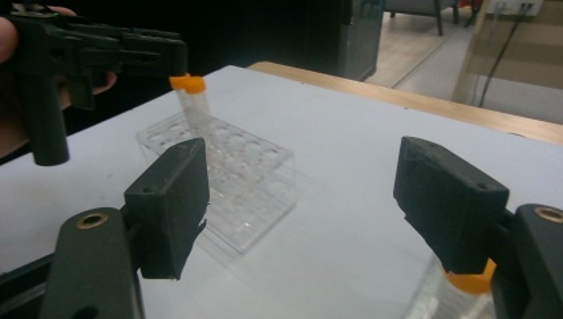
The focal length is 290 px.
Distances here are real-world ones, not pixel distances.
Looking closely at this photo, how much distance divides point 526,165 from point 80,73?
0.449 meters

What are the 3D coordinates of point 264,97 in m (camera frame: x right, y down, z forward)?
(-0.029, -0.111, 0.521)

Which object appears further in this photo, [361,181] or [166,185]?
[361,181]

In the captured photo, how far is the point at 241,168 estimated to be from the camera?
0.843 ft

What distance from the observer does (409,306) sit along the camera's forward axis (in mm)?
221

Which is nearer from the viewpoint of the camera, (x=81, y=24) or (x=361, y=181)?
(x=81, y=24)

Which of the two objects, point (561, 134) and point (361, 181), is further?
point (561, 134)

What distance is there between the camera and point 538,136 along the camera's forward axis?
41.6cm

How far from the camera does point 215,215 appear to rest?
11.89 inches

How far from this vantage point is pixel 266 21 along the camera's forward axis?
52.69 inches

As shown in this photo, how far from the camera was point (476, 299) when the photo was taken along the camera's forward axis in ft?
0.503

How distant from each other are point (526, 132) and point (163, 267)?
53.0 cm

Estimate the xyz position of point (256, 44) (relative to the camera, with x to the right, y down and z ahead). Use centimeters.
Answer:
(-11.5, -54.5, 136.9)

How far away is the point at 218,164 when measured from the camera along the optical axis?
0.265 m

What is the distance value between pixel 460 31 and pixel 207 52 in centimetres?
319.9

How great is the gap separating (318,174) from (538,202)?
8.97 inches

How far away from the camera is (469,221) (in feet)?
0.238
